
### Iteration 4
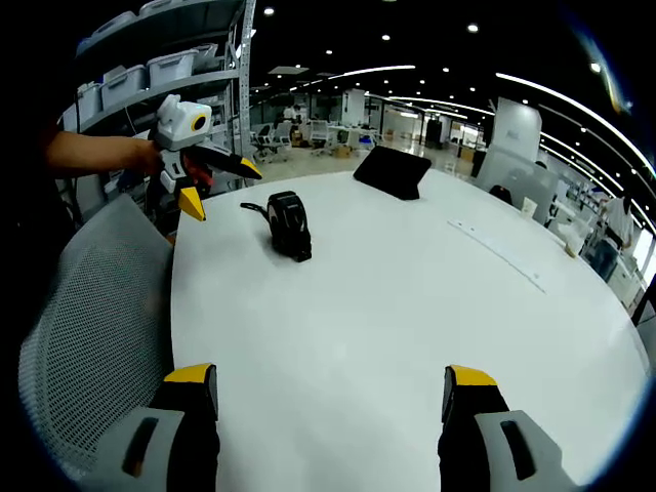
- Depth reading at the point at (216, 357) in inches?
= 7.5
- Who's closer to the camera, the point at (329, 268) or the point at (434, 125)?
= point at (329, 268)

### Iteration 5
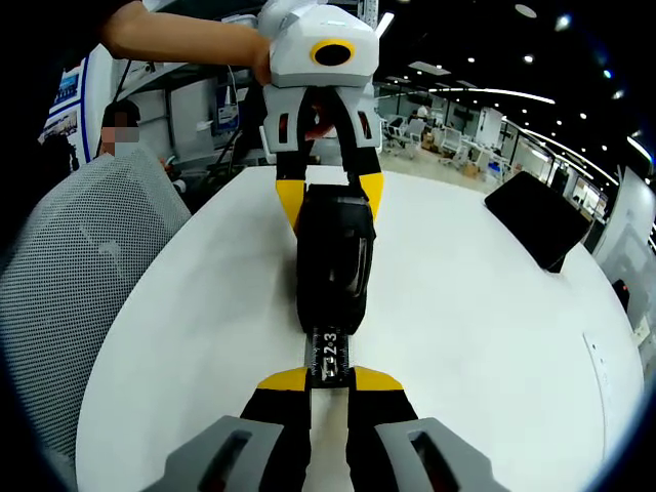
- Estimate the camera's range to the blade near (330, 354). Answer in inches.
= 5.0
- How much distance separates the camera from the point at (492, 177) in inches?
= 124.0

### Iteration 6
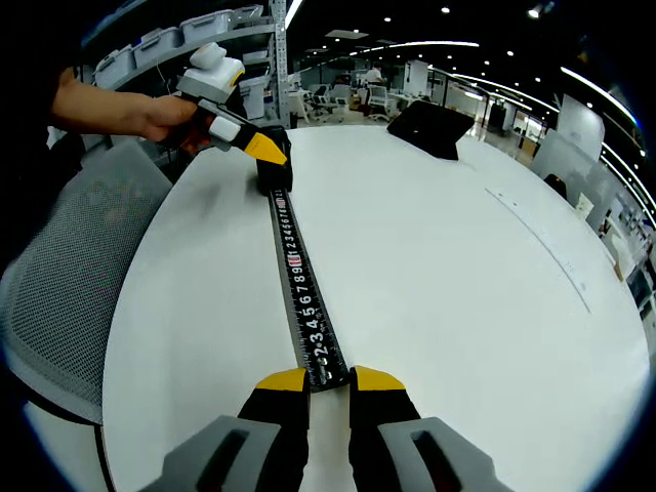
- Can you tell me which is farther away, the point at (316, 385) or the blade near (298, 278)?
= blade near (298, 278)
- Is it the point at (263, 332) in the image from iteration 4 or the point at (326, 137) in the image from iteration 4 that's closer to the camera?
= point at (263, 332) in the image from iteration 4

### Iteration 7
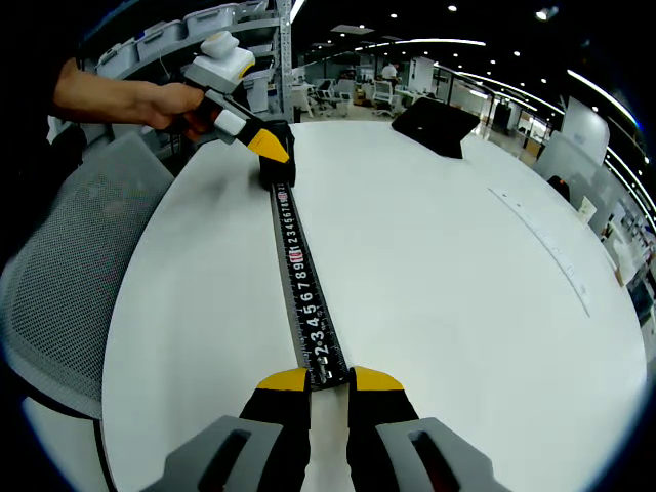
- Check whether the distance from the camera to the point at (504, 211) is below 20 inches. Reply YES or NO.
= YES
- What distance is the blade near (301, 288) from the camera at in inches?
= 6.0
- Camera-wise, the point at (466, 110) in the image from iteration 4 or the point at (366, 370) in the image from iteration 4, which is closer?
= point at (366, 370) in the image from iteration 4

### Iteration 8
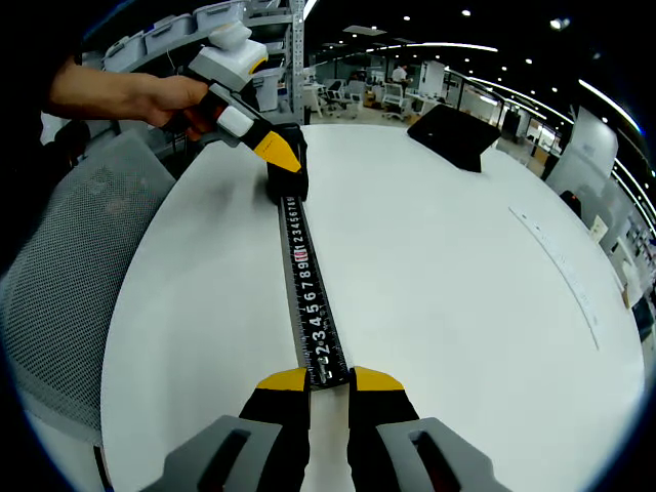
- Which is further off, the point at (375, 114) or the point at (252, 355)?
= point at (375, 114)

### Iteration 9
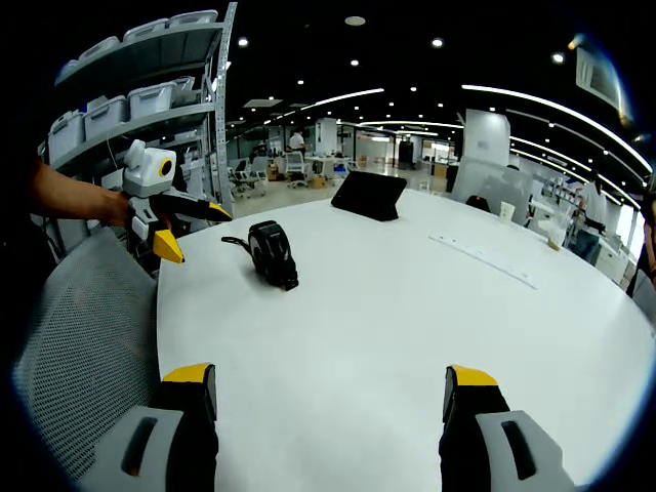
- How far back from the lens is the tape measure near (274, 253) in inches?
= 11.9
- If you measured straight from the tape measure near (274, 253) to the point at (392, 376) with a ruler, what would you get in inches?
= 8.7
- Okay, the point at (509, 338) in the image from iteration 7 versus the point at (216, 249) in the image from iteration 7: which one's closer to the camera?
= point at (509, 338) in the image from iteration 7
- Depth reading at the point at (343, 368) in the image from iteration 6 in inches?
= 4.4
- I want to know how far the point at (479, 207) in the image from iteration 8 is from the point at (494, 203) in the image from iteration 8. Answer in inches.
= 2.4
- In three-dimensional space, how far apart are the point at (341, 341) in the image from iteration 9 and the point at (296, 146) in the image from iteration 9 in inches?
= 205.9
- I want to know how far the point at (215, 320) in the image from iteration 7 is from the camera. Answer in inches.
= 5.8
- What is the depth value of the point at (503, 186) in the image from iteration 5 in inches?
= 14.1
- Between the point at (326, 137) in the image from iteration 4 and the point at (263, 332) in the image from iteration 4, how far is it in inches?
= 181.9
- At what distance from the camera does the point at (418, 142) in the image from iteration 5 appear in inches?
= 142.2
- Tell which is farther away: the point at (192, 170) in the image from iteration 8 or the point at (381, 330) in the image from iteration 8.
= point at (192, 170) in the image from iteration 8
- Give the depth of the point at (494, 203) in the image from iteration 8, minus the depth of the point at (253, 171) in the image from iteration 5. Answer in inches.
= -5.5
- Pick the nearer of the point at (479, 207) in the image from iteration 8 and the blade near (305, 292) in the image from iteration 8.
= blade near (305, 292) in the image from iteration 8
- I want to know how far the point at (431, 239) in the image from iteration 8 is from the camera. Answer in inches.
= 8.4
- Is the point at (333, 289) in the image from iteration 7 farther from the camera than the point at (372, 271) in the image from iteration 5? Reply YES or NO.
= NO
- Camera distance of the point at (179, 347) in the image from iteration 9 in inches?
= 7.9
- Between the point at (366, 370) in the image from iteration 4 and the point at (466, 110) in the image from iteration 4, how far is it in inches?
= 253.7
